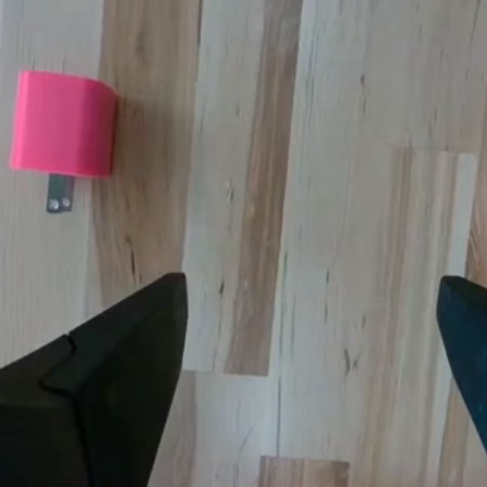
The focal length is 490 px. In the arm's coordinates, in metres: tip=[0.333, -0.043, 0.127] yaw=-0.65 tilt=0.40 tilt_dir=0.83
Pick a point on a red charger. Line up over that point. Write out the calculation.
Red charger: at (65, 113)
Going straight down, the gripper lands at: (283, 273)
Gap right in the image ≈ -0.086 m
Gap up in the image ≈ 0.064 m
Image right, in the arm's axes = (cos(yaw), sin(yaw)) = (cos(-0.65), sin(-0.65)) = (0.796, -0.605)
Image up, in the arm's axes = (-sin(yaw), cos(yaw)) = (0.605, 0.796)
Move = gap right · image right + gap up · image up = -0.086 · (0.796, -0.605) + 0.064 · (0.605, 0.796) = (-0.030, 0.103) m
New position = tip + move = (0.333, -0.043) + (-0.030, 0.103) = (0.303, 0.060) m
Length of the move = √((-0.030)² + 0.103²) = 0.107 m
Lined up before the move (within 0.02 m)? 0.107 ≥ 0.02, so no
